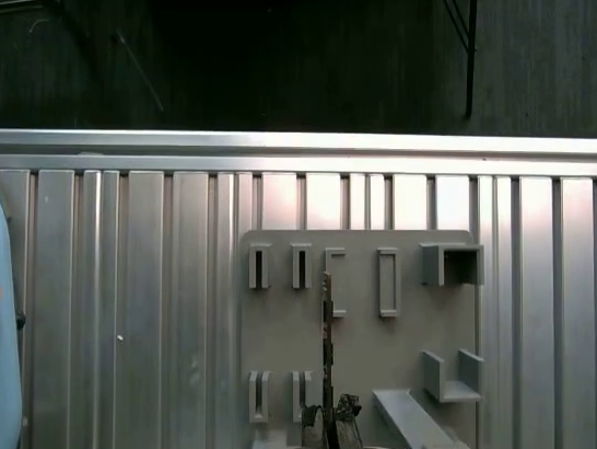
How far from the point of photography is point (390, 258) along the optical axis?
0.373m

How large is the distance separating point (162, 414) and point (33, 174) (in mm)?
240

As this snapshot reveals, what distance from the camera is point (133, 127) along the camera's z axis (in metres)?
1.206

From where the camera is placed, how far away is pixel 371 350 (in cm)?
37.4

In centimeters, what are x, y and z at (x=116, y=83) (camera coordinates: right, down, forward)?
(-50.6, -39.0, 121.6)

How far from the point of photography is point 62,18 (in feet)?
3.870

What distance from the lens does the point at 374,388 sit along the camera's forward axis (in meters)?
0.373

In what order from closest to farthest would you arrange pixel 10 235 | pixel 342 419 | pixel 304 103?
pixel 342 419 < pixel 10 235 < pixel 304 103

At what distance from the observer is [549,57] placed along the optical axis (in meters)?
1.252

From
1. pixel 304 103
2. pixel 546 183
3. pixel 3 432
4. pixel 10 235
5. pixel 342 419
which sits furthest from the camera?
pixel 304 103

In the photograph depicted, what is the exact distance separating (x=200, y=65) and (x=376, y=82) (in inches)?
19.31

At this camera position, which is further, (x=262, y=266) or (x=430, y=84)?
(x=430, y=84)

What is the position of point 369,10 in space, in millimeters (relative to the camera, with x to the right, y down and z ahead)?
(198, -600, 1237)

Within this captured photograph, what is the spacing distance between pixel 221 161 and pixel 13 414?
0.263 meters

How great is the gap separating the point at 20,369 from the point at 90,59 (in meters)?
1.113

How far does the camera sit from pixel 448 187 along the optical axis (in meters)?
0.394

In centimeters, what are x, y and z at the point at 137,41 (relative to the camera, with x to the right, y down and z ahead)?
(-45.0, -51.1, 122.5)

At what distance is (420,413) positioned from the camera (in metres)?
0.322

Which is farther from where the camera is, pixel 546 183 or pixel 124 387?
pixel 546 183

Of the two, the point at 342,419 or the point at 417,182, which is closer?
the point at 342,419

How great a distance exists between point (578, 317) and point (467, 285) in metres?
0.111

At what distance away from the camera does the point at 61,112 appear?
121.0 centimetres

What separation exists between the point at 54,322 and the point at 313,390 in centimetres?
23.2
